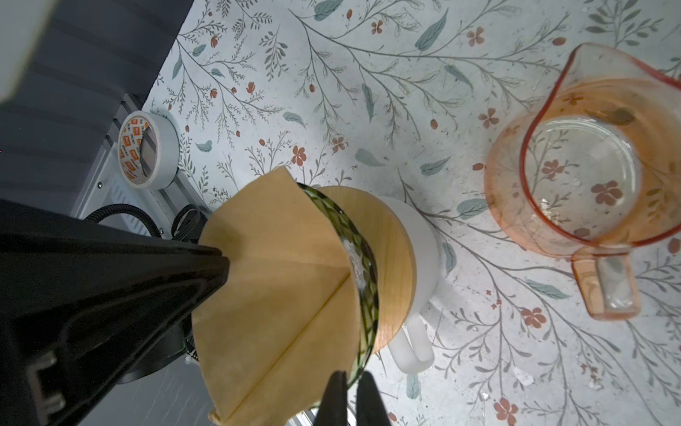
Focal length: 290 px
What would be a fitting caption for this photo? A gripper's-eye view of a tan paper filter above a white mug on a patterned tabletop.
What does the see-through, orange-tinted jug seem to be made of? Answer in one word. Glass
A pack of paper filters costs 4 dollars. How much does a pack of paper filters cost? A pack of paper filters costs 4 dollars.
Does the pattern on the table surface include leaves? Yes, it includes leaves.
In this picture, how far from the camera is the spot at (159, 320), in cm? 12.3 centimeters.
